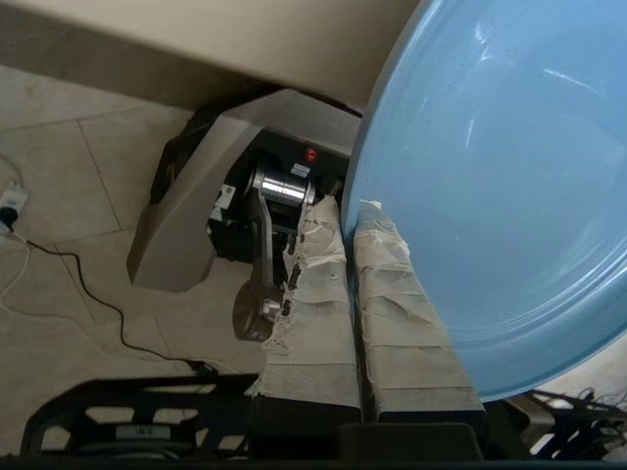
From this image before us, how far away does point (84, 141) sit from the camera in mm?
1038

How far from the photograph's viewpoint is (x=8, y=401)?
1.465 meters

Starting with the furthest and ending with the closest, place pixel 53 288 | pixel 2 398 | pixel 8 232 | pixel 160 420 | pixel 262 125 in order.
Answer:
1. pixel 2 398
2. pixel 53 288
3. pixel 8 232
4. pixel 262 125
5. pixel 160 420

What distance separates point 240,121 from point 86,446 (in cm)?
67.8

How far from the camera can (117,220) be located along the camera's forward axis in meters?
1.181

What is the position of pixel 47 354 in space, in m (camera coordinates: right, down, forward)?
(-0.885, 0.397, 1.386)

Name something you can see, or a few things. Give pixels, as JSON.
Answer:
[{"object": "plate", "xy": [544, 163]}]

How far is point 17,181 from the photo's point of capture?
104.7 centimetres

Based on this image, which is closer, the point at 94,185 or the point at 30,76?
the point at 30,76

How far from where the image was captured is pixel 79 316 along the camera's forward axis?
1334mm

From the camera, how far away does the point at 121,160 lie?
1090mm

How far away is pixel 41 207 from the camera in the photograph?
1.099 m

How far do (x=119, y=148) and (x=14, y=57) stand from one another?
27.7 centimetres

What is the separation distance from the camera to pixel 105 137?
3.436ft

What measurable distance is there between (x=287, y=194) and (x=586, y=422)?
2.373ft

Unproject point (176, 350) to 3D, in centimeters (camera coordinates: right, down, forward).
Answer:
(-50.2, 42.3, 154.1)

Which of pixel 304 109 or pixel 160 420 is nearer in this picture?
pixel 160 420

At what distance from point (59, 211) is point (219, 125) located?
22.43 inches
